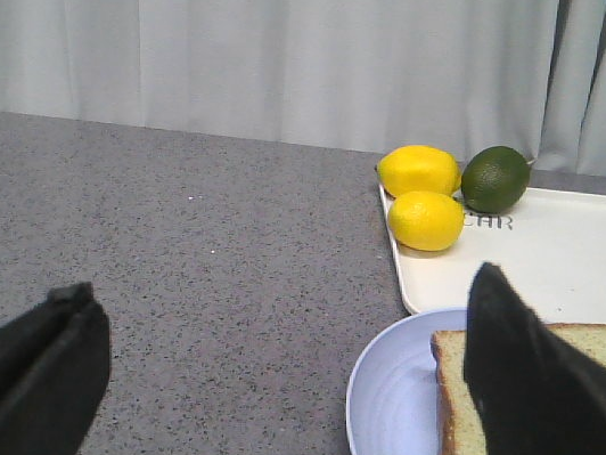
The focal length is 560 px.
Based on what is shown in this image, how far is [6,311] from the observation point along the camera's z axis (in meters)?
0.415

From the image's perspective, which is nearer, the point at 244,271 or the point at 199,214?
the point at 244,271

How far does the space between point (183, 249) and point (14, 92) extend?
16.02 inches

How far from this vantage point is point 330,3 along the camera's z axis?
2.190 feet

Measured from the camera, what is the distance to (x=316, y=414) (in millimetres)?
362

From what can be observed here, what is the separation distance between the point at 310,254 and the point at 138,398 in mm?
210

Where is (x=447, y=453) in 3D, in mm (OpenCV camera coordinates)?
(79, 123, 313)

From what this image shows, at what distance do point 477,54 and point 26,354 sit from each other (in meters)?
0.694

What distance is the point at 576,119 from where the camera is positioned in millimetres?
717

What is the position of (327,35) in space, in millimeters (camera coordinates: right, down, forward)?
(30, -237, 685)

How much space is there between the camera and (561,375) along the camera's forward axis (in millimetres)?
79

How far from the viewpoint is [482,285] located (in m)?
0.103

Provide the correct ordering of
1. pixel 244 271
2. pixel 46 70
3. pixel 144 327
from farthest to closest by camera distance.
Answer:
pixel 46 70, pixel 244 271, pixel 144 327

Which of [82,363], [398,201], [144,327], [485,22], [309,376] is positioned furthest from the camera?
[485,22]

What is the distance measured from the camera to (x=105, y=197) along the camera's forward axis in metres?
0.571

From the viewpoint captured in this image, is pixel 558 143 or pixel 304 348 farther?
pixel 558 143

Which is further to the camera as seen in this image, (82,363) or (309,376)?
(309,376)

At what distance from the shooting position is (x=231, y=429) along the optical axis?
13.58 inches

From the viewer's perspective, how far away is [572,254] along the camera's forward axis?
1.826 ft

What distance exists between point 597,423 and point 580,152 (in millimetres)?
760

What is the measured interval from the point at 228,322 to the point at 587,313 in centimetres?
29.9

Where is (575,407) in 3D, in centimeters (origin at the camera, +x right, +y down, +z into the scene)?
(3.6, 2.4, 7.6)

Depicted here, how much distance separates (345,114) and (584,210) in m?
0.309
